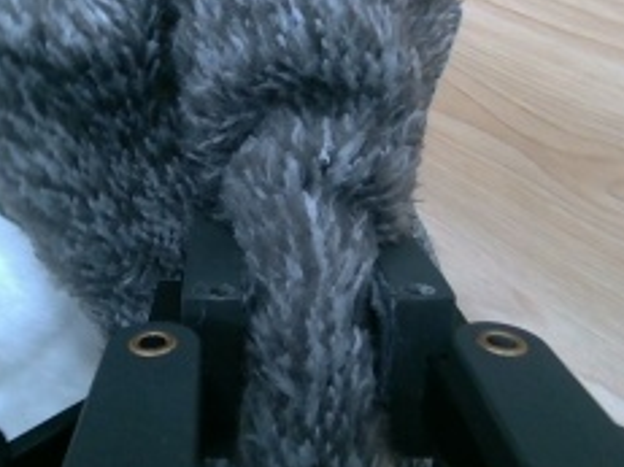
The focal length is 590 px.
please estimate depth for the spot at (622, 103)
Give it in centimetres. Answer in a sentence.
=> The spot at (622, 103) has a depth from the camera of 23.0 centimetres.
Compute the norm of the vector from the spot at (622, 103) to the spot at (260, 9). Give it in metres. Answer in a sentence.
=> The vector from the spot at (622, 103) to the spot at (260, 9) has a length of 0.190 metres.
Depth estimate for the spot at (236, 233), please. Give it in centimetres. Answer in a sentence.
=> The camera sees the spot at (236, 233) at a depth of 8.6 centimetres.
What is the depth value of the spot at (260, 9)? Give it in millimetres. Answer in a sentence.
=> The spot at (260, 9) lies at roughly 85 millimetres from the camera.
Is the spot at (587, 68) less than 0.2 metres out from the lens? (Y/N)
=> N.
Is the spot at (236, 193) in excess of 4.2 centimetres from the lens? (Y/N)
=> Y.
